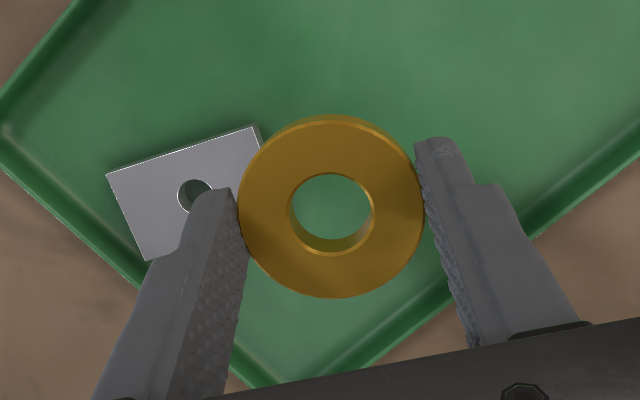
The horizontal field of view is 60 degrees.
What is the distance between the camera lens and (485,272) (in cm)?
9.3

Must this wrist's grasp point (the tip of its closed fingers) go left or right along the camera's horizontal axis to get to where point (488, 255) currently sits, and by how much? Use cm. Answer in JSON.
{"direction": "right", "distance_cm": 2.7}

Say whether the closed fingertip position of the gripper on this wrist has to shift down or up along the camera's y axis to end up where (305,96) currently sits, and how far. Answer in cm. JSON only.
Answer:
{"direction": "up", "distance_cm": 4.3}

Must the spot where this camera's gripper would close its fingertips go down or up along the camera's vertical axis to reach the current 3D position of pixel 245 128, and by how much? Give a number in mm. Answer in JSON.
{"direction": "up", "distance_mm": 29}

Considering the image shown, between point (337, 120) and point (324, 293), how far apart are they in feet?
0.157

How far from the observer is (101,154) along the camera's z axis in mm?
253

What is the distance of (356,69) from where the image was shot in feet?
0.769

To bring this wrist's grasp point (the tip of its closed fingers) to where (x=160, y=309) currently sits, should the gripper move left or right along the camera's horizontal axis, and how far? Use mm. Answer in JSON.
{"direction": "left", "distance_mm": 33}

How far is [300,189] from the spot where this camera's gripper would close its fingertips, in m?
0.100

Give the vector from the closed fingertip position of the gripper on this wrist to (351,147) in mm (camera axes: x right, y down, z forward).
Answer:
(6, -12, -12)

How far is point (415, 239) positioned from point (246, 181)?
0.047 m

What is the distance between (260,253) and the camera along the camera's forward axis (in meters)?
0.151

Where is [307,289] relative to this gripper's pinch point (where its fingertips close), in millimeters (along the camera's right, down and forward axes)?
(-6, 26, 1)

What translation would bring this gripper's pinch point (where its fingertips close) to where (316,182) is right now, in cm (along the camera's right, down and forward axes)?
(-0.4, -0.7, 9.8)

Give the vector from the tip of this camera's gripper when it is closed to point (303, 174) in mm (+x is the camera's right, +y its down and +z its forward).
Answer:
(-7, -5, -10)

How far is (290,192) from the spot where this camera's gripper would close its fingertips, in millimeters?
13

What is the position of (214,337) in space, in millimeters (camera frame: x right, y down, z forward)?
(-22, 28, 114)

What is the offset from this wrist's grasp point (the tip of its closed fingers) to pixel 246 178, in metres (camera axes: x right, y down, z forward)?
(-0.021, -0.004, -0.008)

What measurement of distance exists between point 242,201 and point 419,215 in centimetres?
4.6

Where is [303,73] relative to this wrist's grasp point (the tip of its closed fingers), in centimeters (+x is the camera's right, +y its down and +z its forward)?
(-0.9, -5.2, 8.3)
